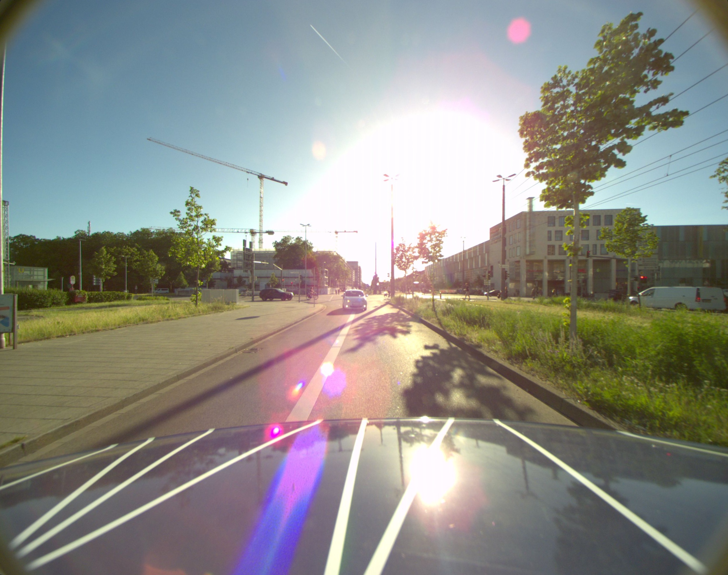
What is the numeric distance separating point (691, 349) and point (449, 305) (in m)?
11.7

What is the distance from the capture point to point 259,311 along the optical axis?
16.8 metres

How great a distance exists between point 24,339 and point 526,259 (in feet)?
246

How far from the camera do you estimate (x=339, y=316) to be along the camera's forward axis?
15502 mm

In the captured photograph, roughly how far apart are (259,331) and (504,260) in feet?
250

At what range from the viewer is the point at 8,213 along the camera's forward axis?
21.2 metres

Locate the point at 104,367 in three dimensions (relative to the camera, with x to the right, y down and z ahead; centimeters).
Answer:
(-528, 157, 518)

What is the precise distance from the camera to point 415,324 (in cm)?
1146

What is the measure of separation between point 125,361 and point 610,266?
8942 cm

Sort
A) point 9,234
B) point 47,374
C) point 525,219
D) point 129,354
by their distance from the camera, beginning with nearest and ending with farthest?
point 47,374 < point 129,354 < point 9,234 < point 525,219

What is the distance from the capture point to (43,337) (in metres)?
7.20

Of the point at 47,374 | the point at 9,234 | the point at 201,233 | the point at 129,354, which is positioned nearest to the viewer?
the point at 47,374

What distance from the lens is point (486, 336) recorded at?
7.78 metres

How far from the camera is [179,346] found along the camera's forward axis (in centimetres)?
705

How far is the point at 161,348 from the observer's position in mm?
6772

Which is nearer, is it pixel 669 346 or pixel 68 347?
pixel 669 346

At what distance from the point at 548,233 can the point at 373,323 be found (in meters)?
69.1

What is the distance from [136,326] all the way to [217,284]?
7910 cm

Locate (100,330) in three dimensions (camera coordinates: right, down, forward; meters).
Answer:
(-8.70, 1.33, 8.38)

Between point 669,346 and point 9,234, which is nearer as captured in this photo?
point 669,346

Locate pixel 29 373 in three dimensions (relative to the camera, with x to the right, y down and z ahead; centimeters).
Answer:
(-629, 155, 478)

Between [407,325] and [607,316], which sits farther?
[607,316]

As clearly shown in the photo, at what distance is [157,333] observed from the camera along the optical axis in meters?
8.84
